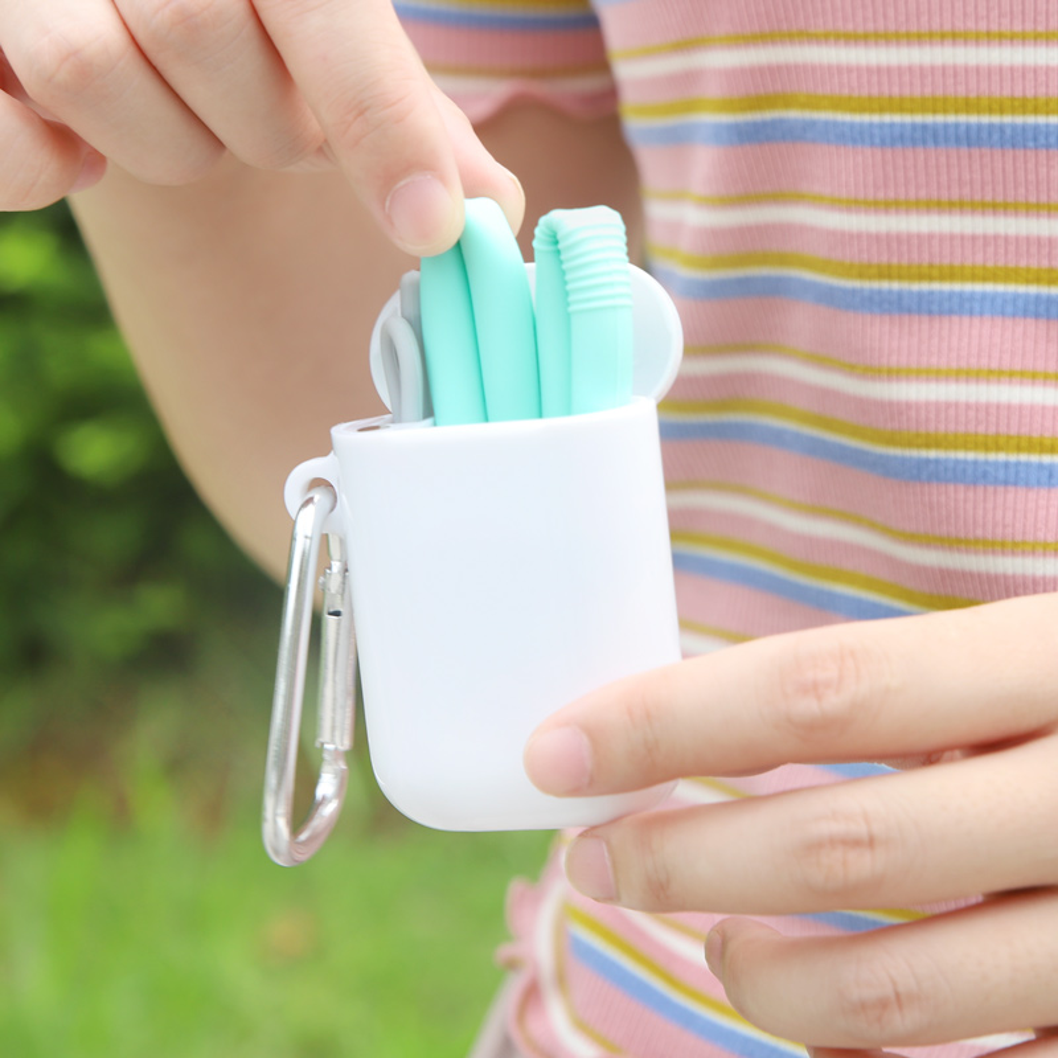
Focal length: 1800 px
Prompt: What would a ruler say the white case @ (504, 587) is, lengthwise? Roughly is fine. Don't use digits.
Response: Eighty-nine millimetres

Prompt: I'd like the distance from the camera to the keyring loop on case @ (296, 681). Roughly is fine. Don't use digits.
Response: Two hundred ninety-four millimetres

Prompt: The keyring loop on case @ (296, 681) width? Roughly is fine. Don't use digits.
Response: Thirteen millimetres

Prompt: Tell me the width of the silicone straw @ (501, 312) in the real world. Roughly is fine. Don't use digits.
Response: Nine millimetres

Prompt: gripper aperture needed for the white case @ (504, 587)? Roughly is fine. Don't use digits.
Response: Sixty-two millimetres

